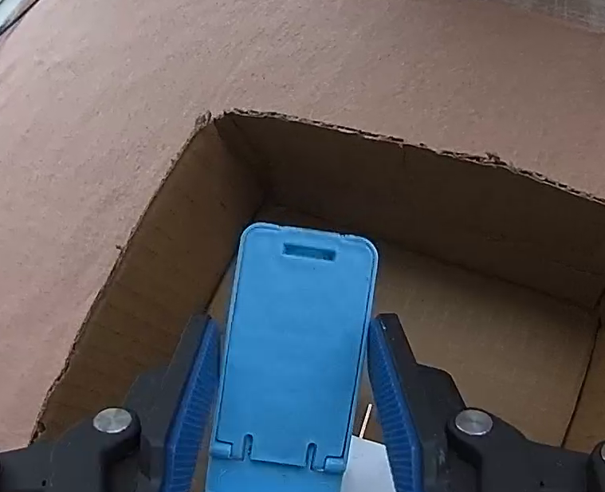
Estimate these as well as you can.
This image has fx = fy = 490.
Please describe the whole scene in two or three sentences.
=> A gripper with two dark fingers and blue ridged pads holds a flat blue plastic item above an open cardboard box. The box rests on a brownish-pink surface, and its upper edges are rough. A small white item is partly visible near the bottom of the picture.
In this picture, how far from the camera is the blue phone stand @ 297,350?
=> 0.123 m
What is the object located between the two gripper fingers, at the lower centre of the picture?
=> It is a blue plastic phone stand.
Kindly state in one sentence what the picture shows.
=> The picture shows a robotic or hand-held gripper grasping a blue plastic stand over an open cardboard box.
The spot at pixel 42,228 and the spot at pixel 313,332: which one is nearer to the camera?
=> the spot at pixel 313,332
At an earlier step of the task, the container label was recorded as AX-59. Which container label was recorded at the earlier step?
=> AX-59
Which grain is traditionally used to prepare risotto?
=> Rice
